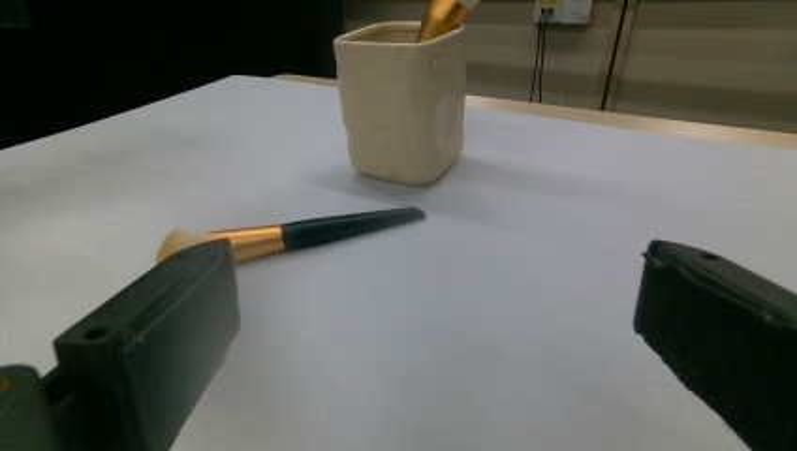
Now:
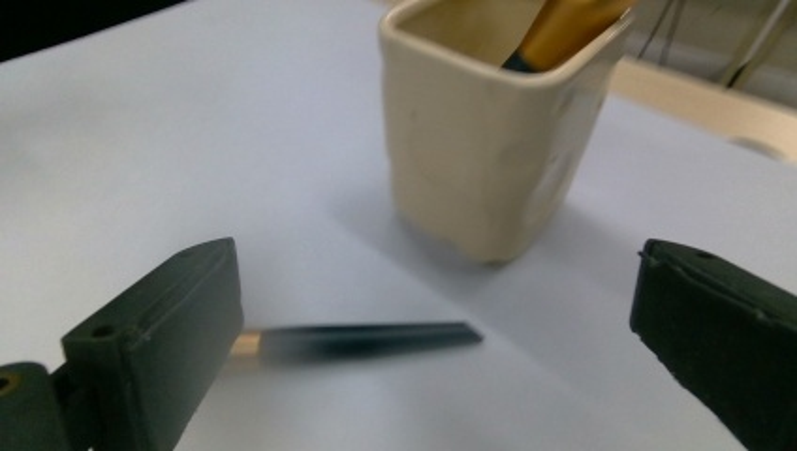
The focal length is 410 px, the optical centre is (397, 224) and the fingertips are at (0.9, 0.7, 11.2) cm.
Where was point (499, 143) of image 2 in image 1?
[409, 84]
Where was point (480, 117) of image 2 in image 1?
[396, 70]
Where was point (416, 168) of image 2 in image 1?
[366, 123]
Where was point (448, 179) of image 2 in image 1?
[385, 121]
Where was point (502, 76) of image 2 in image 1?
[403, 44]
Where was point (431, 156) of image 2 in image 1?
[373, 109]
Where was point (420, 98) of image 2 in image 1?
[362, 72]
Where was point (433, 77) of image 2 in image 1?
[368, 57]
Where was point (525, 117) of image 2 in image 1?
[418, 65]
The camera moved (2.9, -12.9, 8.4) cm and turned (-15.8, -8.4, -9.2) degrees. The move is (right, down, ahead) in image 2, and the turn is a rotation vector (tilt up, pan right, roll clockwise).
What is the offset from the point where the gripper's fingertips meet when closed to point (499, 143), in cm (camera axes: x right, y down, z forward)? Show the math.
Match in image 1: (409, 84)
Lens distortion: small
With the camera's turn undone = (409, 84) rotated by (15.8, 8.4, 9.2) degrees = (513, -54)
Shift in y = -54 - 143 = -197 px
Pixels from centre = -54 - 224 = -278 px
Depth = (focal length · move down - pixels from centre · move ahead) / shift = (410 · (-12.9) - (-278) · 8.4) / (-197) = (-5289 - (-2335.2)) / (-197) = -2953.8 / (-197) = 15.0 cm
Right of the camera = (x - centre x) · depth / focal length = (499 - 397) · 15.0 / 410 = 3.7 cm
Down from the camera = (y - centre y) · depth / focal length = (143 - 224) · 15.0 / 410 = -3.0 cm
From the fingertips = (right, down, depth) - fingertips = (3.7, -3.0, 15.0) - (0.9, 0.7, 11.2) = (2.8, -3.7, 3.8) cm
Is that point where the fingertips would close? no
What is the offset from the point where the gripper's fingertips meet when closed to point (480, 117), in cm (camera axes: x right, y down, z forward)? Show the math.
Match in image 1: (396, 70)
Lens distortion: small
With the camera's turn undone = (396, 70) rotated by (15.8, 8.4, 9.2) degrees = (501, -74)
Shift in y = -74 - 117 = -191 px
Pixels from centre = -74 - 224 = -298 px
Depth = (focal length · move down - pixels from centre · move ahead) / shift = (410 · (-12.9) - (-298) · 8.4) / (-191) = (-5289 - (-2503.2)) / (-191) = -2785.8 / (-191) = 14.6 cm
Right of the camera = (x - centre x) · depth / focal length = (480 - 397) · 14.6 / 410 = 3.0 cm
Down from the camera = (y - centre y) · depth / focal length = (117 - 224) · 14.6 / 410 = -3.8 cm
From the fingertips = (right, down, depth) - fingertips = (3.0, -3.8, 14.6) - (0.9, 0.7, 11.2) = (2.1, -4.5, 3.4) cm
Is that point where the fingertips would close? no
